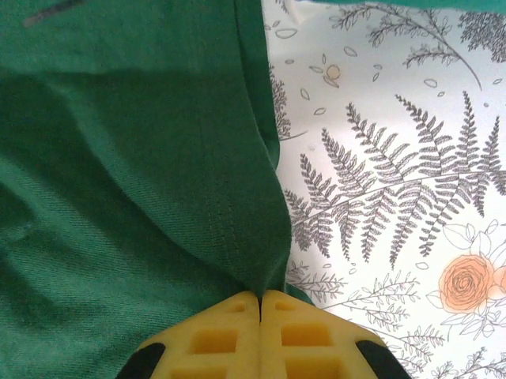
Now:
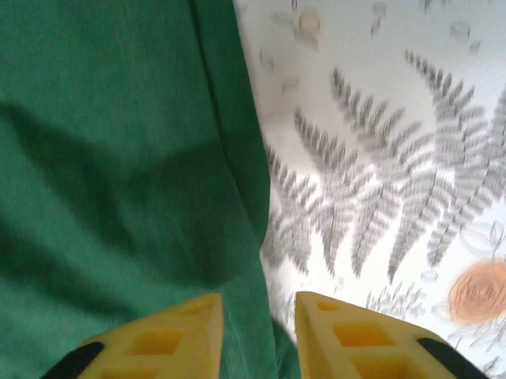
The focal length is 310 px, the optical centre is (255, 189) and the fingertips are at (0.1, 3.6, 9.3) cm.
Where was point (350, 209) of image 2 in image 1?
[360, 206]
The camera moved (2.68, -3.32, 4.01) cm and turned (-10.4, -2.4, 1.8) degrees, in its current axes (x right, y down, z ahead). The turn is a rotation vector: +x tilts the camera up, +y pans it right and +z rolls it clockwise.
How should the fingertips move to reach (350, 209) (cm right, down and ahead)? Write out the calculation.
Match in image 1: (360, 206)
Lens distortion: small
Without the rotation = (360, 206) rotated by (10.4, 2.4, -1.8) degrees = (375, 146)
Parallax in y = 146 - 209 = -63 px
Pixels from centre = 146 - 189 = -43 px
Depth = (focal length * move down - pixels from centre * move ahead) / parallax = (310 * (-3.32) - (-43) * 4.01) / (-63) = (-1029.2 - (-172.43)) / (-63) = -856.77 / (-63) = 13.6 cm
Right of the camera = (x - centre x) * depth / focal length = (350 - 255) * 13.6 / 310 = 4.2 cm
Down from the camera = (y - centre y) * depth / focal length = (209 - 189) * 13.6 / 310 = 0.9 cm
Offset = (right, down, depth) - fingertips = (4.2, 0.9, 13.6) - (0.1, 3.6, 9.3) = (4.1, -2.7, 4.3) cm
Between the fingers? no
